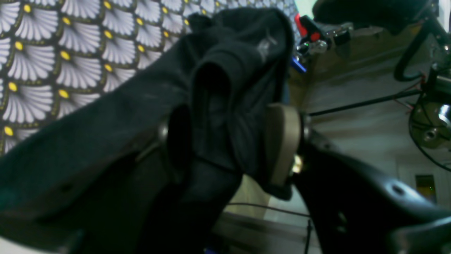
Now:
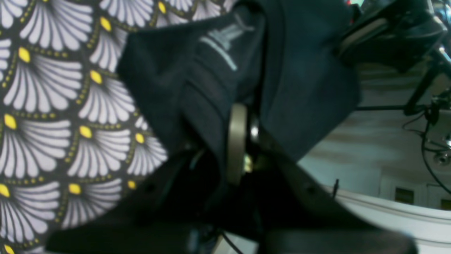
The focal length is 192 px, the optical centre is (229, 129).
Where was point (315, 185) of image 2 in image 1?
on the gripper
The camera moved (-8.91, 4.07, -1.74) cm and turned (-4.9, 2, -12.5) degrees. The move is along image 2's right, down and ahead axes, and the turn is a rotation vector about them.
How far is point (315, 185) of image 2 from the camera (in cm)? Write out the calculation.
Match in image 1: it moves with the camera, so can't triangulate
Depth by eye ≈ 6.8 cm
